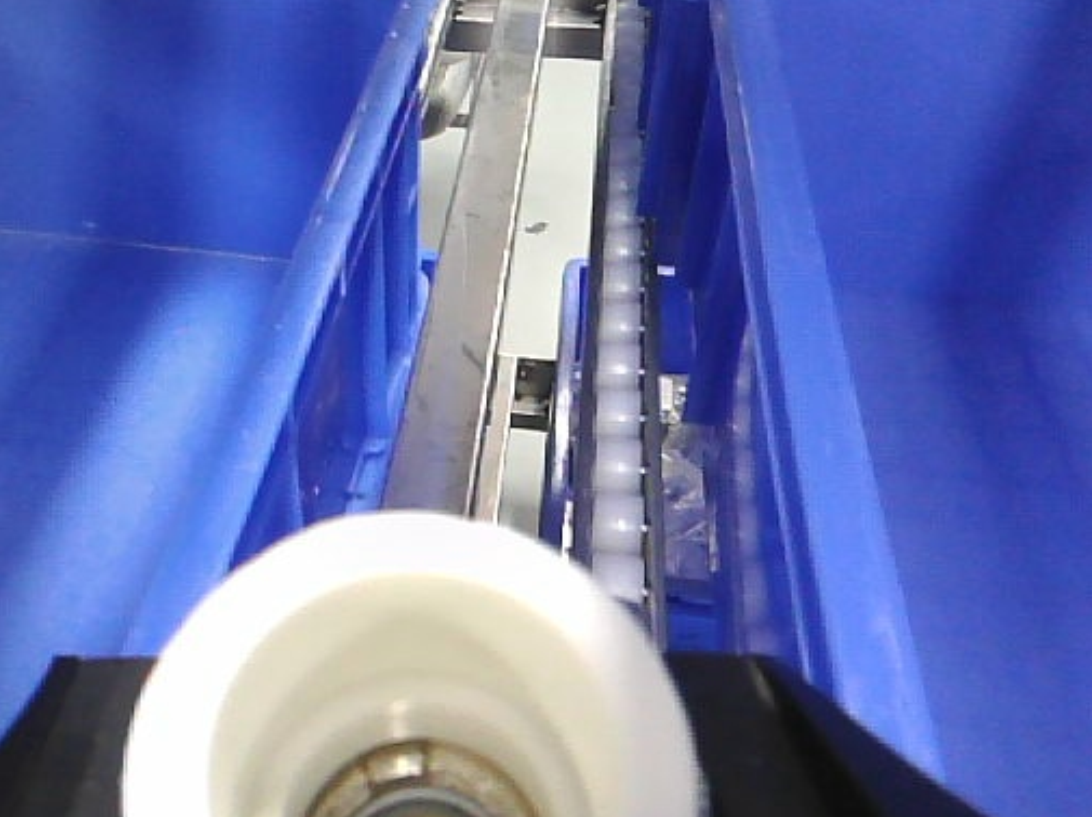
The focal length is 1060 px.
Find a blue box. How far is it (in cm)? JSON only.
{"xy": [72, 292], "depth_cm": 57.9}
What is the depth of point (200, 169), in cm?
57.9
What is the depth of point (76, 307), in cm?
57.0
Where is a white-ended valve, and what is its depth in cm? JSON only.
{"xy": [407, 770], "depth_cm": 10.3}
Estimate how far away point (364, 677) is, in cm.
10.2
